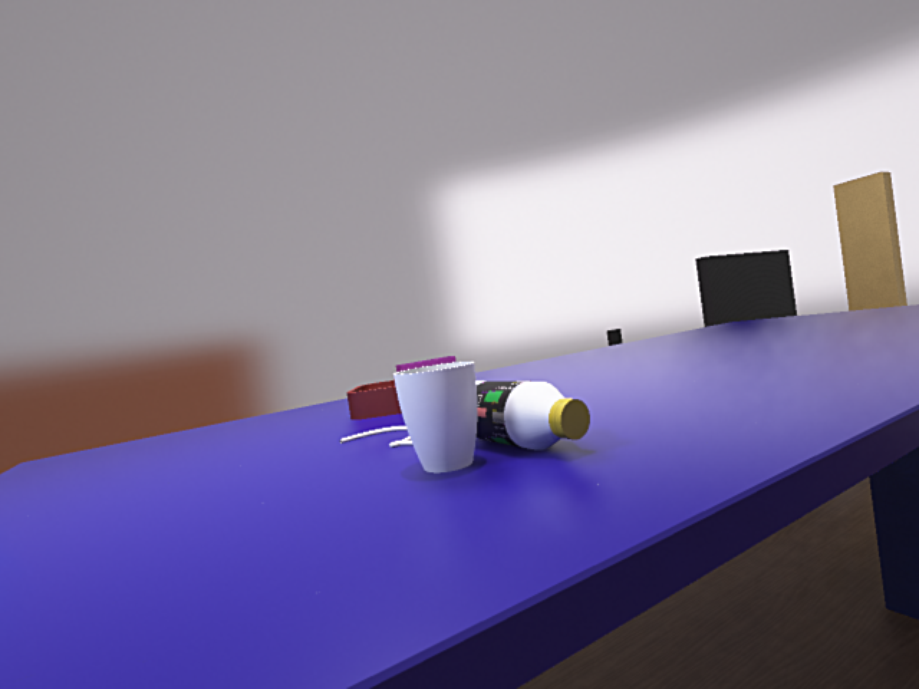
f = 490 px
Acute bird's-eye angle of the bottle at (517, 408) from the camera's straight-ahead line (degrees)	32 deg
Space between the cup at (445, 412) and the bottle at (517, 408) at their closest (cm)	1.4 centimetres
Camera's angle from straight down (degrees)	89 deg
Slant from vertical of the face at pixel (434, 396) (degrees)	4 deg
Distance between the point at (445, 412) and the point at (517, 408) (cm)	5.8 centimetres
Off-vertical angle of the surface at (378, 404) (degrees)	0 deg
